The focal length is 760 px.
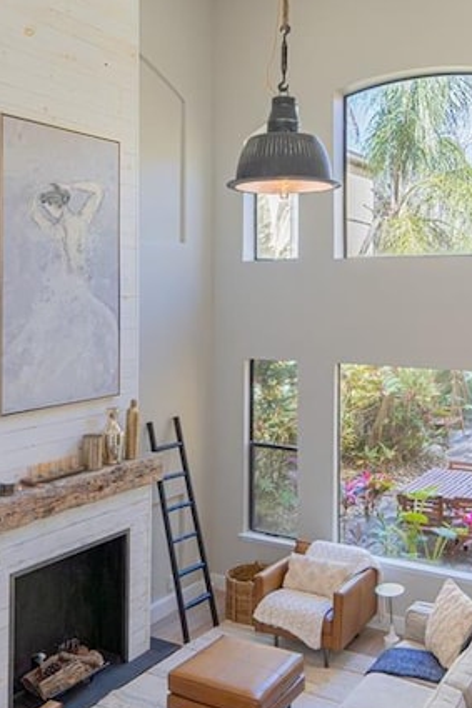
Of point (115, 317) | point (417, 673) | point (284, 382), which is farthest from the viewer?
point (284, 382)

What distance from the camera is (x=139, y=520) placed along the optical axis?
586 cm

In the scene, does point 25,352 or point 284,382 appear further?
point 284,382

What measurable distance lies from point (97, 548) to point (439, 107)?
4.41 metres

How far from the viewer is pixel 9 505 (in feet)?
15.0

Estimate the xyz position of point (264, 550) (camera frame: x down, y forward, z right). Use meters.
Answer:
(1.75, 6.94, 0.26)

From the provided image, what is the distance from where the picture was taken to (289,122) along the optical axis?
12.2 feet

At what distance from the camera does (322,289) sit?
6490 millimetres

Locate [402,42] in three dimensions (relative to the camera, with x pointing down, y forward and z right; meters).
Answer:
(-2.54, 5.95, 1.36)

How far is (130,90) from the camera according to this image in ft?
18.5

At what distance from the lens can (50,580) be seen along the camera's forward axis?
546 cm

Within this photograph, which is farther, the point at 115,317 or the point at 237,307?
the point at 237,307

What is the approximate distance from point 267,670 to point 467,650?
1.21 metres

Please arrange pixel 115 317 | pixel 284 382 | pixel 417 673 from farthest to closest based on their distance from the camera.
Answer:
pixel 284 382 > pixel 115 317 > pixel 417 673

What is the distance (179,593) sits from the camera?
19.8ft

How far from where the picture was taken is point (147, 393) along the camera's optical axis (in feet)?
20.8

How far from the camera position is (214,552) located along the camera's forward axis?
7208 millimetres

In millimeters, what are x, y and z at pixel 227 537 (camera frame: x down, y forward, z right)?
(1677, 7120, -71)

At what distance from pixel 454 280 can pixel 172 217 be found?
245 centimetres

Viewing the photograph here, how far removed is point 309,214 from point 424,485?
2464 millimetres

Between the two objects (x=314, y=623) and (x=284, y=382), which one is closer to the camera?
(x=314, y=623)

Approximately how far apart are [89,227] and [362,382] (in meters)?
2.68

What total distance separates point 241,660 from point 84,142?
141 inches
